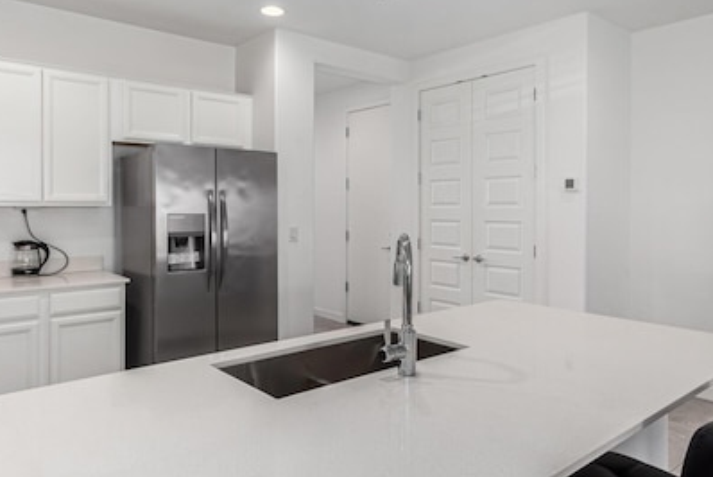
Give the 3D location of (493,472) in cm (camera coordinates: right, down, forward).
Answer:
(25, 42, 105)

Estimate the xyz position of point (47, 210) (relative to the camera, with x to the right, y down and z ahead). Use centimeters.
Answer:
(-200, -19, 364)

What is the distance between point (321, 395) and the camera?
1426mm

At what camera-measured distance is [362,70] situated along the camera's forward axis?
4630 millimetres

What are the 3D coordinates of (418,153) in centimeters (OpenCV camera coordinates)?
(56, -77, 499)

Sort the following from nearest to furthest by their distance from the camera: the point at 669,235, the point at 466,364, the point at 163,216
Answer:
the point at 466,364 < the point at 163,216 < the point at 669,235

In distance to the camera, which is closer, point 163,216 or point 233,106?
point 163,216

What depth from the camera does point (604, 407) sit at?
1.36 metres

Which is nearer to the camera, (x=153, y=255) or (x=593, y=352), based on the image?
(x=593, y=352)

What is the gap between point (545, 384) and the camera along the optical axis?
1.52 metres

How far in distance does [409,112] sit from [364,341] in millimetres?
3408

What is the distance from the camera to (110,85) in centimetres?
354

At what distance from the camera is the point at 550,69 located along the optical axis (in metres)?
3.88

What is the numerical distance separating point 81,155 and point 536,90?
312 centimetres

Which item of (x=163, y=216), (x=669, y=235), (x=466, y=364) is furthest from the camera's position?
(x=669, y=235)

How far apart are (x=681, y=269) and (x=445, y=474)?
142 inches

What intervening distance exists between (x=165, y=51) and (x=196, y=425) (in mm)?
3630

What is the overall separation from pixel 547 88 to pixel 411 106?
1.40 m

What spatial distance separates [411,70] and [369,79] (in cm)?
45

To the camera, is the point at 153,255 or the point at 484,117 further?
the point at 484,117

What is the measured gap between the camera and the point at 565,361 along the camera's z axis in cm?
173

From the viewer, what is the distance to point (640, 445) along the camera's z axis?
76.6 inches

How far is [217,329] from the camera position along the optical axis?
3.60 metres
